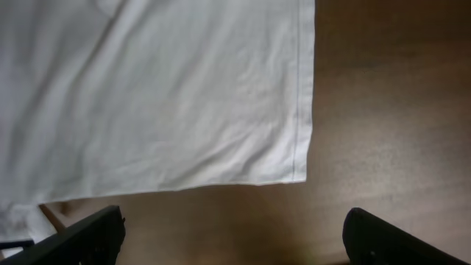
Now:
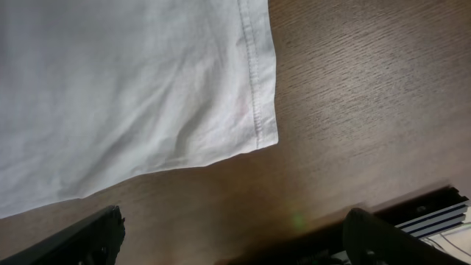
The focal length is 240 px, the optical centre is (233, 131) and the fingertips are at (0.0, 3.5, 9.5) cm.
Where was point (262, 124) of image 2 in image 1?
[297, 166]
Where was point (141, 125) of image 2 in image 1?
[226, 151]
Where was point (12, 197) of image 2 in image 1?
[131, 182]
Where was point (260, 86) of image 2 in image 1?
[300, 142]
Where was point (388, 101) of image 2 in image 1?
[380, 168]
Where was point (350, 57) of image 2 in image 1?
[357, 135]
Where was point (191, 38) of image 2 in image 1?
[269, 110]
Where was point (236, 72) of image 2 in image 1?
[289, 131]
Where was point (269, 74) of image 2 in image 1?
[307, 136]
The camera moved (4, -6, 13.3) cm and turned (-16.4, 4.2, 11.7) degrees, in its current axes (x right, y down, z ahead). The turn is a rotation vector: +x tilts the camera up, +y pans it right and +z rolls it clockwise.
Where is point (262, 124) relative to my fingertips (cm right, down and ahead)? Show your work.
Same point in image 1: (297, 166)
Lens distortion: small
Corrected for the turn = (297, 166) rotated by (16.4, -4.2, -11.7) degrees = (278, 85)
Disparity in y = 85 - 124 = -39 px
Pixels from centre = 85 - 131 = -46 px
Depth = (focal length × move down - pixels from centre × move ahead) / disparity = (240 × (-6) - (-46) × 13.3) / (-39) = (-1440 - (-611.8)) / (-39) = -828.2 / (-39) = 21.2 cm
Right of the camera = (x - centre x) × depth / focal length = (262 - 233) × 21.2 / 240 = 2.6 cm
Down from the camera = (y - centre y) × depth / focal length = (124 - 131) × 21.2 / 240 = -0.6 cm
From the fingertips = (right, down, depth) - fingertips = (2.6, -0.6, 21.2) - (0.0, 3.5, 9.5) = (2.6, -4.1, 11.7) cm
Between the fingers? no
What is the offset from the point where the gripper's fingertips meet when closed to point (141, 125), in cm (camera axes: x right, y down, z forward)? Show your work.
Same point in image 1: (226, 151)
Lens distortion: small
Corrected for the turn = (226, 151) rotated by (16.4, -4.2, -11.7) degrees = (205, 85)
Disparity in x = 205 - 141 = 64 px
Pixels from centre = 205 - 233 = -28 px
Depth = (focal length × move right - pixels from centre × move ahead) / disparity = (240 × 4 - (-28) × 13.3) / 64 = (960 - (-372.4)) / 64 = 1332.4 / 64 = 20.8 cm
Right of the camera = (x - centre x) × depth / focal length = (141 - 233) × 20.8 / 240 = -8.0 cm
Down from the camera = (y - centre y) × depth / focal length = (125 - 131) × 20.8 / 240 = -0.5 cm
From the fingertips = (right, down, depth) - fingertips = (-8.0, -0.5, 20.8) - (0.0, 3.5, 9.5) = (-8.0, -4.0, 11.3) cm
Between the fingers? no
